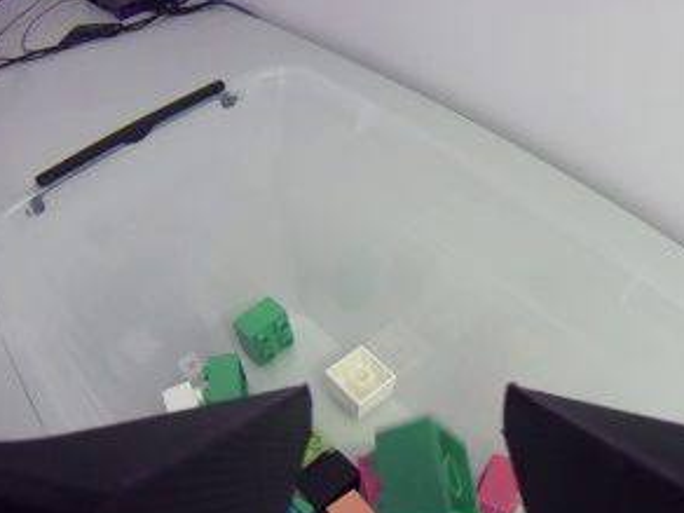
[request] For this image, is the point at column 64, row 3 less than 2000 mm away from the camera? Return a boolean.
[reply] True
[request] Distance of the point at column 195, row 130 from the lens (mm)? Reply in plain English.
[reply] About 253 mm.
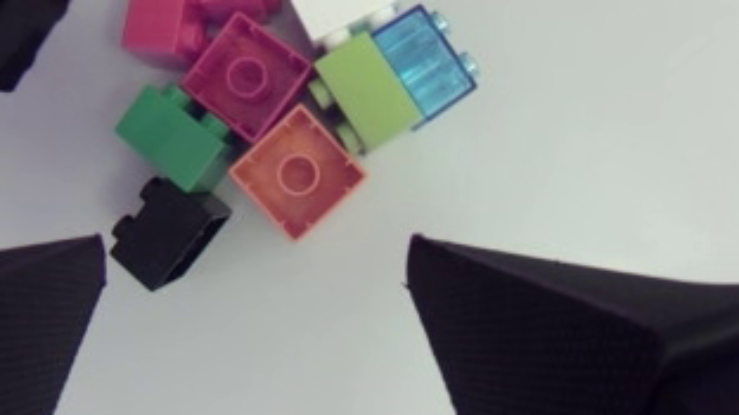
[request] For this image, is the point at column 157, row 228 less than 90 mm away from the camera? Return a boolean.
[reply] False
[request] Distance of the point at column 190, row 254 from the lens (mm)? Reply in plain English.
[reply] About 179 mm.
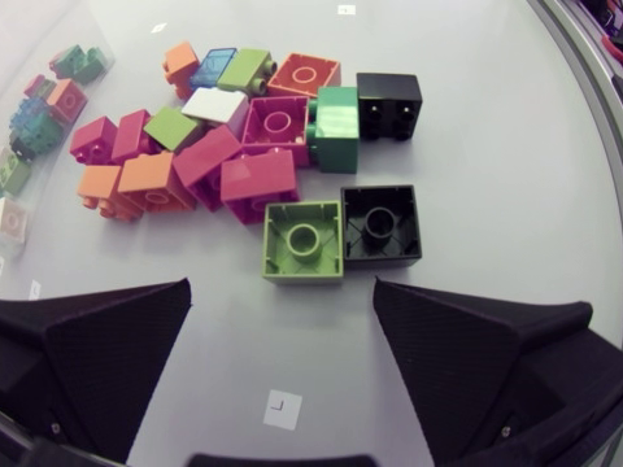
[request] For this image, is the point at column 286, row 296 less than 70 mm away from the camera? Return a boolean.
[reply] False
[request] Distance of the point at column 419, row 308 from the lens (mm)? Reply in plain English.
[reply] About 80 mm.
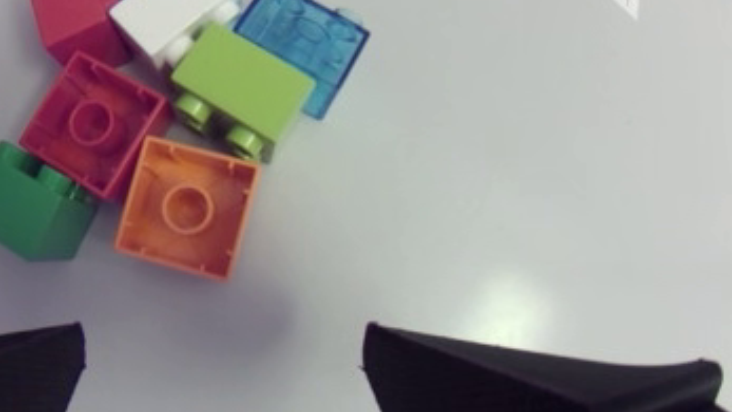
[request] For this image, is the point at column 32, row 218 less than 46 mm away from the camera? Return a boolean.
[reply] False
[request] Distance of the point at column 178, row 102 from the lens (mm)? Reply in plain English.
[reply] About 110 mm.
